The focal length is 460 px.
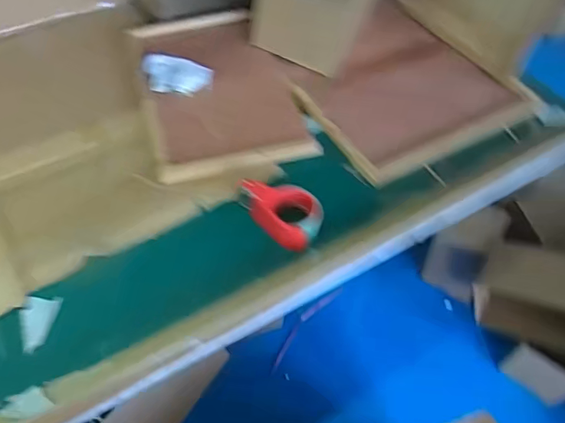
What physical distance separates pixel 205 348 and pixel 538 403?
3.874 ft

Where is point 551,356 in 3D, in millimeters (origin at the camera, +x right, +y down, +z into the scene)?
(760, 410, 1302)

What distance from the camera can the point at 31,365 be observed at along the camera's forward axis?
63.8 centimetres

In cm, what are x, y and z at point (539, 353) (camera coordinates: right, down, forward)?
(71.3, 39.4, 127.4)

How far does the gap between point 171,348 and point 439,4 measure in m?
0.94

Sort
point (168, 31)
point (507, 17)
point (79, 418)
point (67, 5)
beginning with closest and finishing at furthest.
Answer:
point (79, 418) < point (507, 17) < point (168, 31) < point (67, 5)

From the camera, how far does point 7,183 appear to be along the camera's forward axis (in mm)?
814

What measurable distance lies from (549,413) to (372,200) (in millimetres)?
989

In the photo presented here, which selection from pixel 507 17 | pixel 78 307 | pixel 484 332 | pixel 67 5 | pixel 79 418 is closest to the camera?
pixel 79 418

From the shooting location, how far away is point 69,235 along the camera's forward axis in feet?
2.48

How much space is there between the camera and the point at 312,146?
86.6 centimetres

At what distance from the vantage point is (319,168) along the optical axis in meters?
0.90

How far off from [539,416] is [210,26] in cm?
142.8

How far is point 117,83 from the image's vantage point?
1.18m

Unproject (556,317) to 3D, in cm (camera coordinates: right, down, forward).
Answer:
(76.1, 29.6, 127.8)

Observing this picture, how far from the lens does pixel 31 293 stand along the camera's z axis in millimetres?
687

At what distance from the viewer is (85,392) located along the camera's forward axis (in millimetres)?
601

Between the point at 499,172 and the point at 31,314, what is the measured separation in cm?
82.1

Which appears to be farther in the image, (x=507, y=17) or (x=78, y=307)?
(x=507, y=17)

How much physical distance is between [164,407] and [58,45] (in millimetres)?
899

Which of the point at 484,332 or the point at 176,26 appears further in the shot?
the point at 484,332

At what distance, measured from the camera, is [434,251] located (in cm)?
138.0

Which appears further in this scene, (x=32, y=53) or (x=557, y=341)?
(x=557, y=341)
